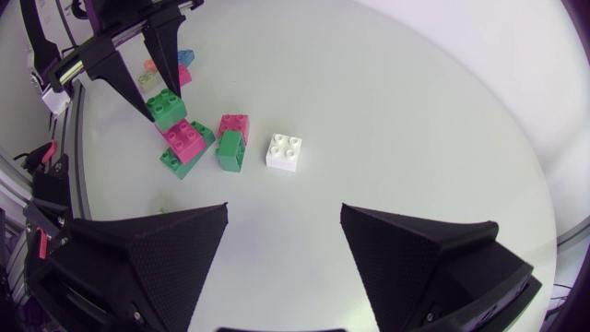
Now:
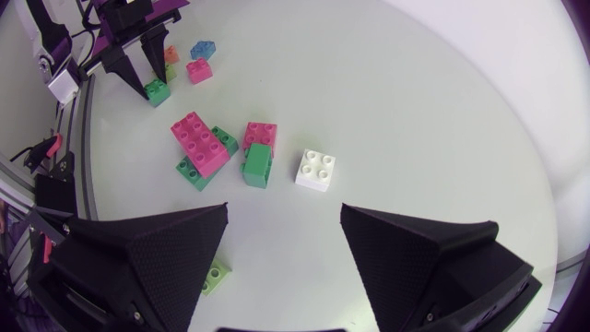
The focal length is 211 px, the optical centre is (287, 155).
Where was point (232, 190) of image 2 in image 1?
[210, 176]
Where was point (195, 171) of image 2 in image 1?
[176, 159]
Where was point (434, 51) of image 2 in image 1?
[405, 41]
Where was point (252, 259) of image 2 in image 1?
[229, 237]
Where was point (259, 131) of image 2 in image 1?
[231, 121]
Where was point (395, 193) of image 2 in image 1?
[365, 169]
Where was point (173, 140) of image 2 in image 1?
[157, 134]
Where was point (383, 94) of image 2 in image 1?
[351, 83]
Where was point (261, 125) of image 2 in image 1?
[233, 116]
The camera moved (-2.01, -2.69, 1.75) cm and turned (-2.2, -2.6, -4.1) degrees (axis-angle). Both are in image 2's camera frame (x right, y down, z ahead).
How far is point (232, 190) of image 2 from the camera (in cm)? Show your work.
In image 1: (210, 176)
Lens distortion: small
With the camera's turn undone = (210, 176) rotated by (2.2, 2.6, 4.1) degrees = (220, 162)
Disparity in y = 162 - 190 = -28 px
Pixels from centre = 162 - 155 = 7 px
Depth = (focal length · move down - pixels from centre · move ahead) / disparity = (211 · (-2.69) - 7 · 1.75) / (-28) = (-567.59 - 12.25) / (-28) = -579.84 / (-28) = 20.7 cm
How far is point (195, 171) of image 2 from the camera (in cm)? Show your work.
In image 1: (176, 159)
Lens distortion: too large to triangulate
Estimated depth ≈ 18.6 cm
